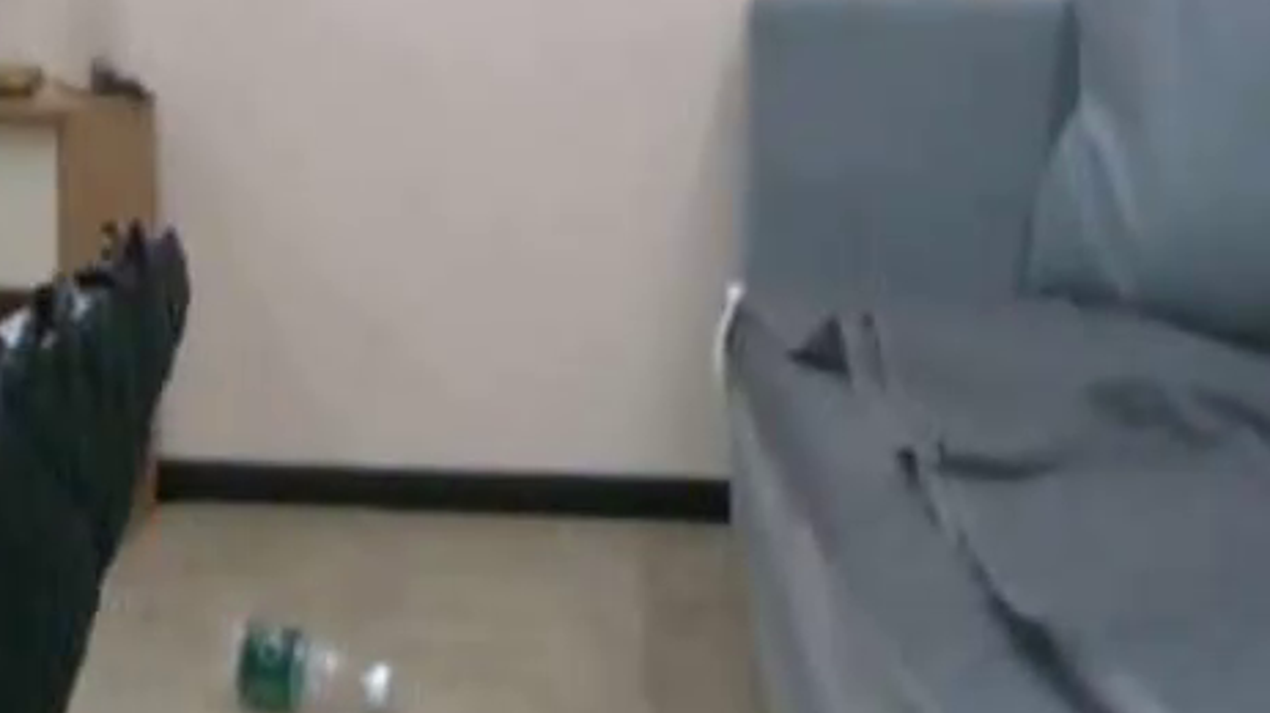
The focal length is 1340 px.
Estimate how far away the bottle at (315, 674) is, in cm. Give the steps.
Actual span ≈ 15.9 cm
Edges: (233, 664), (391, 684)
Apparent span = √((391 − 233)² + (684 − 664)²) = 159 px
Depth = focal length × actual span / apparent span = 1340 × 15.9 / 159 = 134.0 cm
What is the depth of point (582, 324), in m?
1.942
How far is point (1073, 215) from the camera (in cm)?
160.2
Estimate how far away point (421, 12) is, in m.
1.897
